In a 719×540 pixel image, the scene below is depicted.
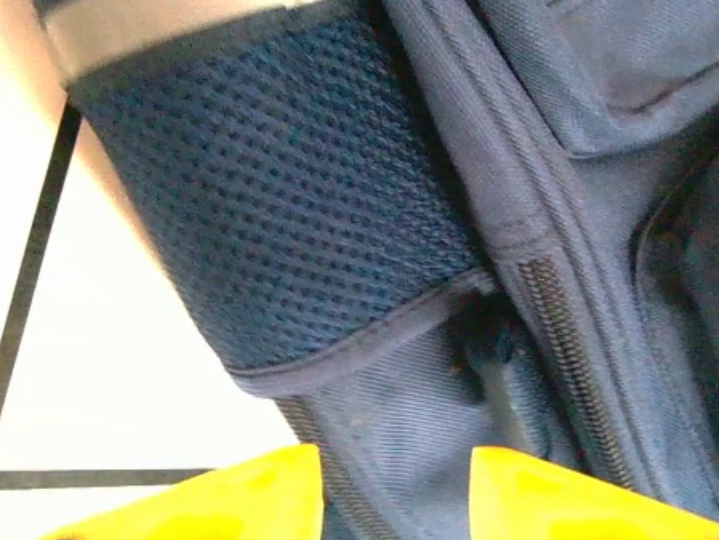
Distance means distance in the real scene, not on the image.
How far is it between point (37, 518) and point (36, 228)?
0.06 metres

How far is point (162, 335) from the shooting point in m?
0.15

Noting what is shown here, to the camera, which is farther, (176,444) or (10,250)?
(176,444)

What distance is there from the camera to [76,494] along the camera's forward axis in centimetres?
13.5

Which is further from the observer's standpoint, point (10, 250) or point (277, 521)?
point (10, 250)

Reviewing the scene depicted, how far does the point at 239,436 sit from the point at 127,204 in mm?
64

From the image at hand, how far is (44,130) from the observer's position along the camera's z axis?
12.7cm

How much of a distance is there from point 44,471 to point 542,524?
10.4 cm

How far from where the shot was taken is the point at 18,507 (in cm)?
12.8

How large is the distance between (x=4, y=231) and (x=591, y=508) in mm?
113

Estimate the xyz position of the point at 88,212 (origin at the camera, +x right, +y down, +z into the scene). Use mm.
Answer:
(-57, -12, 134)

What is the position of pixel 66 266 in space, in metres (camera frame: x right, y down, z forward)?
(-0.060, -0.001, 0.132)

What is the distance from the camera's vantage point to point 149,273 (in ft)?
0.47

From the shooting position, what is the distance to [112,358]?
14.0 cm

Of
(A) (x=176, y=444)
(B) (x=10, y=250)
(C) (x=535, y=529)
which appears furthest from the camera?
(A) (x=176, y=444)

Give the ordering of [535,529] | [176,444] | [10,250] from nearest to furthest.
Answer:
[535,529] < [10,250] < [176,444]

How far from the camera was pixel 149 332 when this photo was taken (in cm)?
14.5

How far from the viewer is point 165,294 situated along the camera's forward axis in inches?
5.82

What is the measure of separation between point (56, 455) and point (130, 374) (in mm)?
21

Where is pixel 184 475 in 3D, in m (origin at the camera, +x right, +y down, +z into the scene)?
(-0.041, 0.048, 0.153)

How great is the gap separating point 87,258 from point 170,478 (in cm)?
5.4

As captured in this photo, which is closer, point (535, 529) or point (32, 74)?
point (535, 529)

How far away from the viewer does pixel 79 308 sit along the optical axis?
0.440 ft
